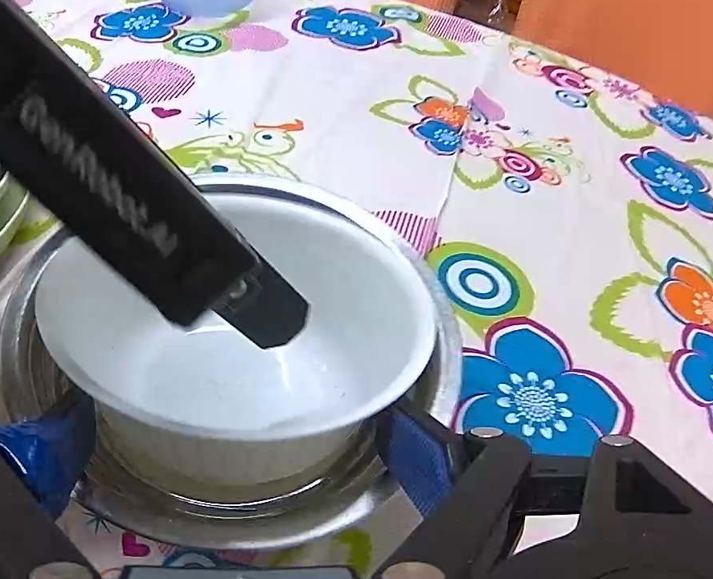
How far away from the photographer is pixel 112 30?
0.405 meters

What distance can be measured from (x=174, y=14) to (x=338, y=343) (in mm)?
386

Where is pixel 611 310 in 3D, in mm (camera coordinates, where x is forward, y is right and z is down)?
(281, 128, 11)

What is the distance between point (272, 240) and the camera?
16.9 centimetres

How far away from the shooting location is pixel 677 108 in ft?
1.557

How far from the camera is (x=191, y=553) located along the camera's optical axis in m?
0.157

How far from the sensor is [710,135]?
453mm

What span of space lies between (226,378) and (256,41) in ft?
1.100

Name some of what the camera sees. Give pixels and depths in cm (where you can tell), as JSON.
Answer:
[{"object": "steel bowl", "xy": [219, 508], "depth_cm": 12.8}, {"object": "white bowl", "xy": [243, 360]}]

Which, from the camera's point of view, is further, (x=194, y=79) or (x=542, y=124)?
(x=542, y=124)

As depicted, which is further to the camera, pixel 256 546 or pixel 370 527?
pixel 370 527

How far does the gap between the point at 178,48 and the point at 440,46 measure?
20.9 centimetres

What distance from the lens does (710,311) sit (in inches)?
11.62

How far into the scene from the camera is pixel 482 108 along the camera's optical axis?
398 millimetres

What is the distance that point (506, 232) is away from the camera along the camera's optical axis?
308mm

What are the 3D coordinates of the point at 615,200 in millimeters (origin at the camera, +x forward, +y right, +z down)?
(349, 164, -52)

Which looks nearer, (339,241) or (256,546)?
(256,546)

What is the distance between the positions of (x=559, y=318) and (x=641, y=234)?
10.5 cm
